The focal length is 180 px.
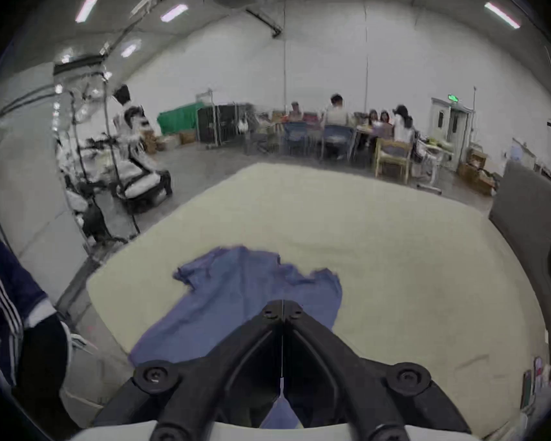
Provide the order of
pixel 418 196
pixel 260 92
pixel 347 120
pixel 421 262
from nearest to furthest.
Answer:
pixel 421 262 < pixel 418 196 < pixel 347 120 < pixel 260 92

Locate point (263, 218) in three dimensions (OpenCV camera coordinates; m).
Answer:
(-0.047, -0.010, 0.714)

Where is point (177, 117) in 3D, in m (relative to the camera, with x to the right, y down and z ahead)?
(-4.199, -4.403, 6.358)

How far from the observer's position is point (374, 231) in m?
0.64

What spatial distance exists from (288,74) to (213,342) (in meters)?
6.53

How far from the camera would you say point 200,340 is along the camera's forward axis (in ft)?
1.06

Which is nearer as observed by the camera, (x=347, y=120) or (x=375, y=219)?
(x=375, y=219)

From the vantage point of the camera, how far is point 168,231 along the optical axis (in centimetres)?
64.2

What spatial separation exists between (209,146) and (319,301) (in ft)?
17.49

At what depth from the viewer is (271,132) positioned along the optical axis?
12.547 feet

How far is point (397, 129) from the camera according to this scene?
7.263 ft

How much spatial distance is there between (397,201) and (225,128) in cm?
502.5

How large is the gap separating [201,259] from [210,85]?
792.2 centimetres

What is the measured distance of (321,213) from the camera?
744 mm

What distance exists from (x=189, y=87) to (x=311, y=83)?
5.32 metres

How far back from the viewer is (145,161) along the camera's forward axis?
1.79 m

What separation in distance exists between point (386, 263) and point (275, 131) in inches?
157.74

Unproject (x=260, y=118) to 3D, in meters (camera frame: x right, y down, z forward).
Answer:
(-0.317, -2.088, 3.378)

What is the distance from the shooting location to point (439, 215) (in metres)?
0.75

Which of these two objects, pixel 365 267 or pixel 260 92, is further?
pixel 260 92

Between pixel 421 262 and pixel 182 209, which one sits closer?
pixel 421 262

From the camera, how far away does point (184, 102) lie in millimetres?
6517

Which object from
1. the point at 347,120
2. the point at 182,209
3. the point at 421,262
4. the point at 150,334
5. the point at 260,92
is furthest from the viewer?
the point at 260,92
